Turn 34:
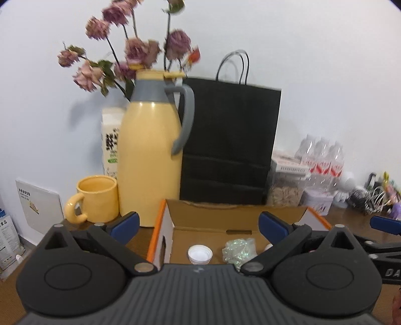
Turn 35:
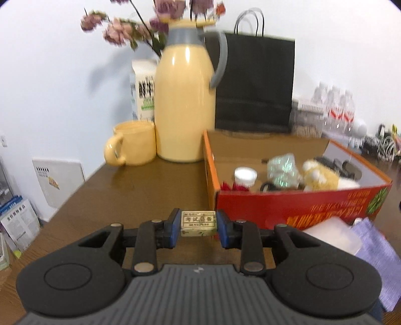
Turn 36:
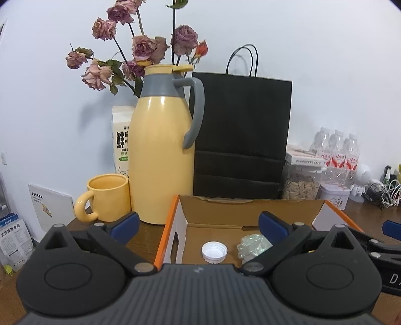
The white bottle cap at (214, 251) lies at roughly 11in from the camera.
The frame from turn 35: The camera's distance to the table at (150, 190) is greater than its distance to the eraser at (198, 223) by 7in.
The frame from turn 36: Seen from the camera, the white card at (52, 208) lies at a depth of 30in.
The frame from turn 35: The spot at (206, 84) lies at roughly 14in from the camera.
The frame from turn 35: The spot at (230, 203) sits 7in from the camera.
